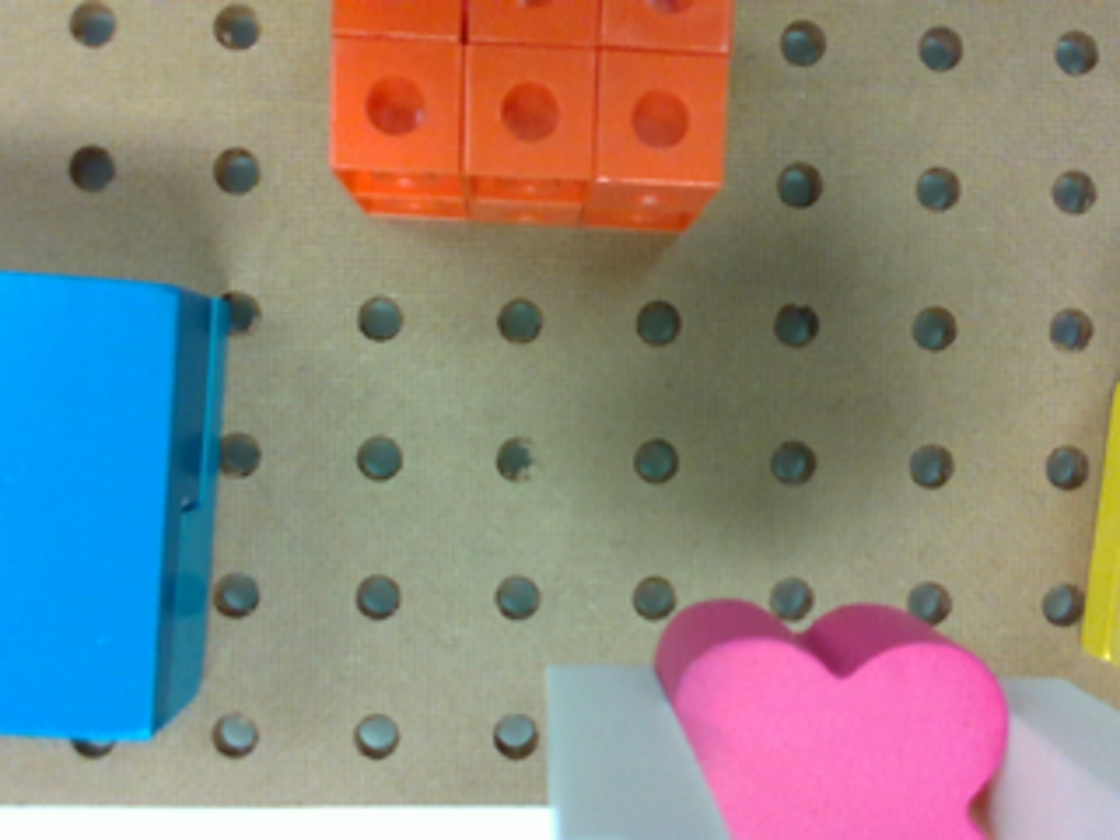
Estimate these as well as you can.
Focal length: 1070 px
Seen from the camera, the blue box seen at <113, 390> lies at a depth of 16.4 centimeters.
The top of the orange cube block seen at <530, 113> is 3.9 centimeters above the table.
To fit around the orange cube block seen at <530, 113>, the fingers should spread 1.8 centimeters.
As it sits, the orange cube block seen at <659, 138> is 3.9 centimeters tall.
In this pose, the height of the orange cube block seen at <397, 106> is 3.9 centimeters.
